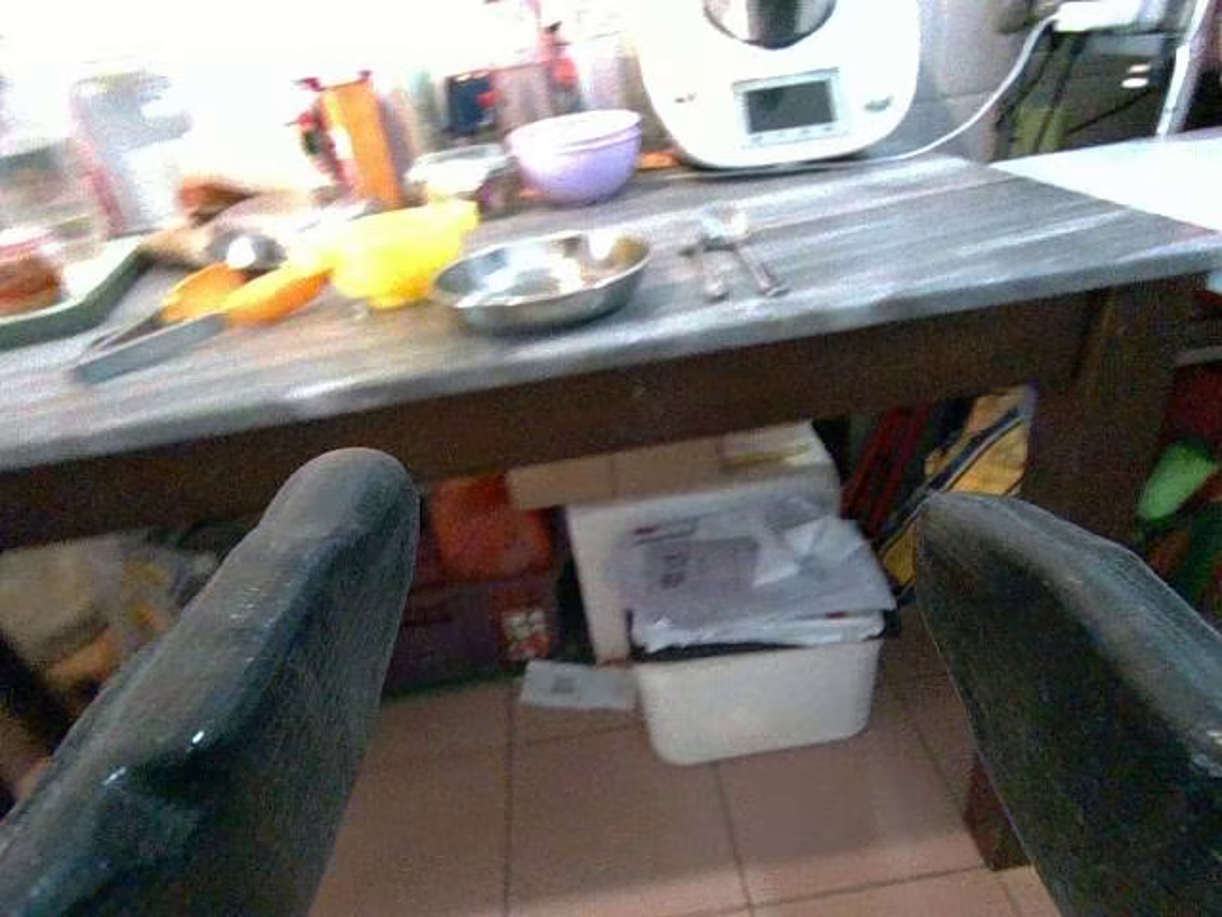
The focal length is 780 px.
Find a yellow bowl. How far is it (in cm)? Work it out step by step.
Position in the image: (388, 256)
Edges: (332, 271), (462, 246)
Apparent size = sqrt((462 - 332)**2 + (271 - 246)**2) = 132 px
Real size ~ 10.1 cm
Depth = focal length * real size / apparent size = 780 * 10.1 / 132 = 59.7 cm
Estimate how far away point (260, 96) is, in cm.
102.3
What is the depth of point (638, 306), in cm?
53.8
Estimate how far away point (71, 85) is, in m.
0.963
